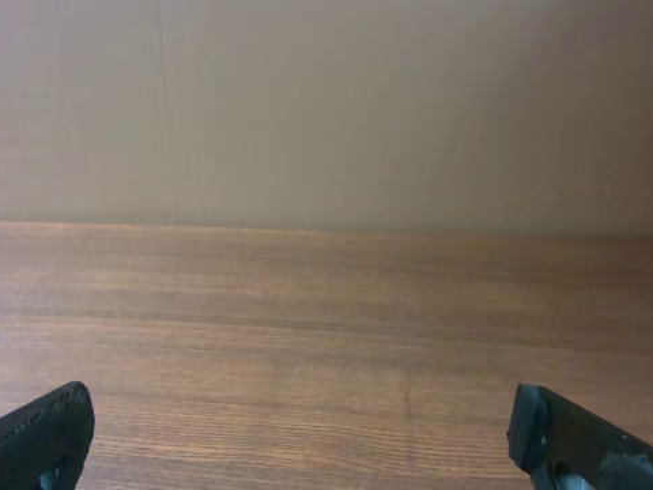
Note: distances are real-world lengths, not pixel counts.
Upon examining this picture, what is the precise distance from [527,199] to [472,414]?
0.390 meters

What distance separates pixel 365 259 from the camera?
1.828ft

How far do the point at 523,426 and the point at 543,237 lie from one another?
1.969 feet

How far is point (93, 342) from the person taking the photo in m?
0.394

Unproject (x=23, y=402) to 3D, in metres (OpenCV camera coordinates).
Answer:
(-0.233, 0.121, 0.327)

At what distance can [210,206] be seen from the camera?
0.640 m

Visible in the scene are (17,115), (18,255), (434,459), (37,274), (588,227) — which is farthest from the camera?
(588,227)

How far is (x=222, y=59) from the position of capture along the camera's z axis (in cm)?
55.3

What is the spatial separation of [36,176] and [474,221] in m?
0.639

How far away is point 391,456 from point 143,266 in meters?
0.365

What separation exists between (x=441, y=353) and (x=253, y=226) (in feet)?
1.155

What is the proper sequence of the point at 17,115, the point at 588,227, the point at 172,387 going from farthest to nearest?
the point at 588,227, the point at 17,115, the point at 172,387

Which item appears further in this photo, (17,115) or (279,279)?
(17,115)

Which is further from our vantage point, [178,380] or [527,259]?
[527,259]

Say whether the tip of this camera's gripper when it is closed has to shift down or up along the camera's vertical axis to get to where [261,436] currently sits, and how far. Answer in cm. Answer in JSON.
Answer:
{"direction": "down", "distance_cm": 10.0}

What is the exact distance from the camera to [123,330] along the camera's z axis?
412mm

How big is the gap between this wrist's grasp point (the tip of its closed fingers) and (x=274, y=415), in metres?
0.252

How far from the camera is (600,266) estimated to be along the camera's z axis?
1.826 feet

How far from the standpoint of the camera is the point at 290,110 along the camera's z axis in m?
0.580

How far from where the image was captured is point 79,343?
39.2 cm

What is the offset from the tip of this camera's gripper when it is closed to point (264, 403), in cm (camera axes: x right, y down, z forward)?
(-4.4, 8.7, 24.2)

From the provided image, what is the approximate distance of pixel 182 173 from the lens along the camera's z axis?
2.030 feet

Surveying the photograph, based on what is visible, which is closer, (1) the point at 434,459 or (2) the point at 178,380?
(1) the point at 434,459

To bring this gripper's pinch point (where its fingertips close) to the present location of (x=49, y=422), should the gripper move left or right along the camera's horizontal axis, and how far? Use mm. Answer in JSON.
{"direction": "left", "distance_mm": 46}

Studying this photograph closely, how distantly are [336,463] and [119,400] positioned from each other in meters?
0.174

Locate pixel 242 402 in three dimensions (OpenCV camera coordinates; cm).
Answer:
(-6.5, 12.1, 33.7)

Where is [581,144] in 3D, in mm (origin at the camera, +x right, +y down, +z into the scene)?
(337, -133, 594)
